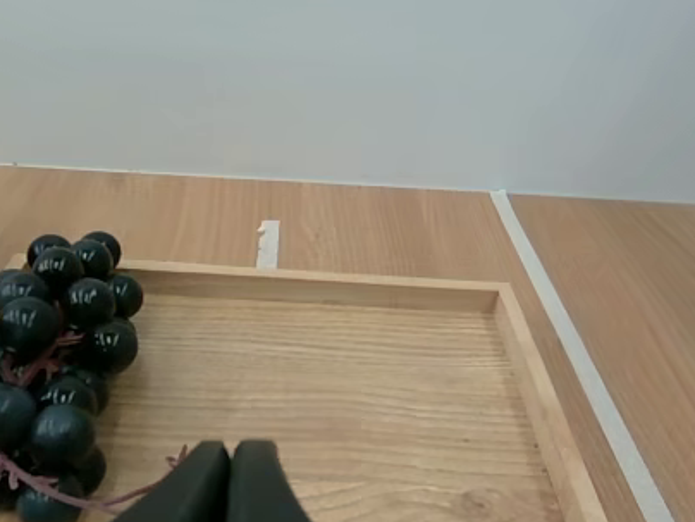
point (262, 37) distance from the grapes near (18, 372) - 27.8 centimetres
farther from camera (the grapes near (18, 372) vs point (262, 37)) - point (262, 37)
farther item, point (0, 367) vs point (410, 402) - point (410, 402)
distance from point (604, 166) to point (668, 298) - 12.9 centimetres
